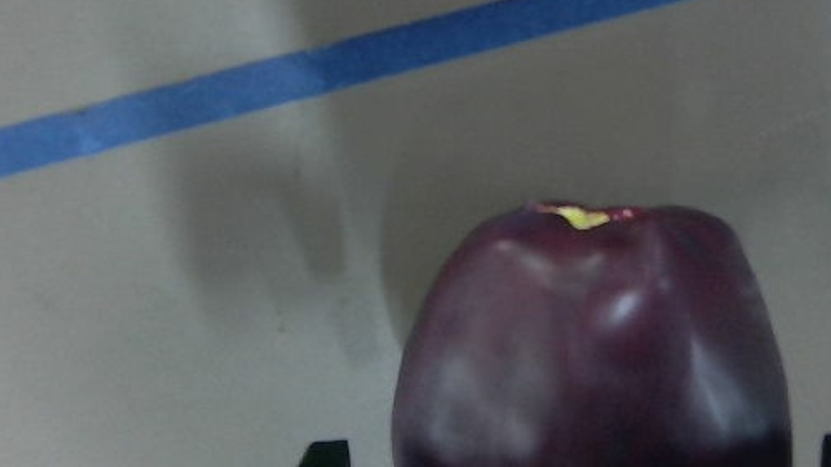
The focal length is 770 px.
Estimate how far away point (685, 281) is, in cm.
14.5
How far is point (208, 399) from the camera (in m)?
0.182
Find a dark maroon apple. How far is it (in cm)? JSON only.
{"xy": [592, 376], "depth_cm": 13.9}
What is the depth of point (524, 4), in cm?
16.4
